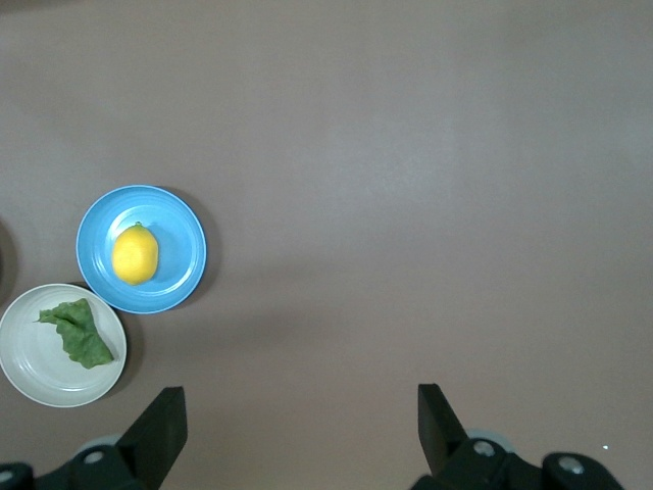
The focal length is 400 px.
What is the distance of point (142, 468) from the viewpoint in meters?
0.115

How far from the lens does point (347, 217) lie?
62.2 centimetres

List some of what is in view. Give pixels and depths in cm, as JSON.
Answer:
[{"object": "blue plate", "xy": [185, 276], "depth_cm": 61.6}, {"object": "dark green lettuce", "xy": [79, 332], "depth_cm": 60.6}, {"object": "lemon", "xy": [134, 256], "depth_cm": 55.9}, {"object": "beige plate", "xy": [37, 369], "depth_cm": 61.8}]

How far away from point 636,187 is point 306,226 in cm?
52.9

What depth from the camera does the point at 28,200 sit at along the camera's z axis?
0.613 meters

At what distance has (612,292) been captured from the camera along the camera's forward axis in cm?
63.8

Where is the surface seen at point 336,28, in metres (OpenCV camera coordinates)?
(0.011, -0.332, 0.596)

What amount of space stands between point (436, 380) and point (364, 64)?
0.514 m

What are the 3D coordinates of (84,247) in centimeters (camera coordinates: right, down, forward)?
(-37.4, 0.1, 59.9)

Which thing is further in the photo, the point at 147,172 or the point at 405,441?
the point at 405,441

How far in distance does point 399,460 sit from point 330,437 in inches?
4.89

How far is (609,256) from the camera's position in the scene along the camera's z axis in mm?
633

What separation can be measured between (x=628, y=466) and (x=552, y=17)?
744 millimetres

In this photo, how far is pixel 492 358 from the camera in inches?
25.40

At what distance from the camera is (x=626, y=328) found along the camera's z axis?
0.644 metres

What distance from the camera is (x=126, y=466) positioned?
105mm
